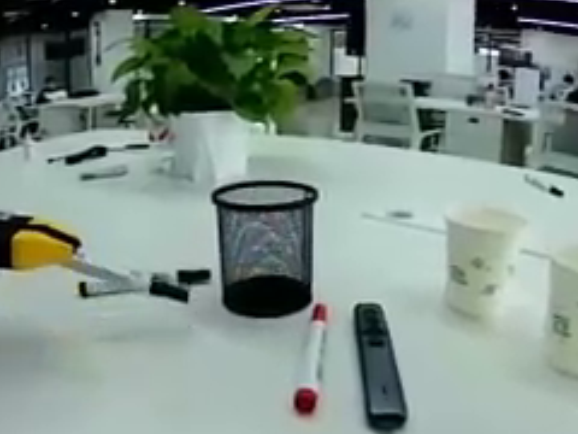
Query: Tell me the width of the pen holder in the real world. Use mm.
Result: 75
Query: Looking at this photo, is the red-capped whiteboard marker or the potted plant located at (208,75) farther from where the picture was taken?
Result: potted plant
Query: The pen holder is how far from the camera? Use mm.
Result: 388
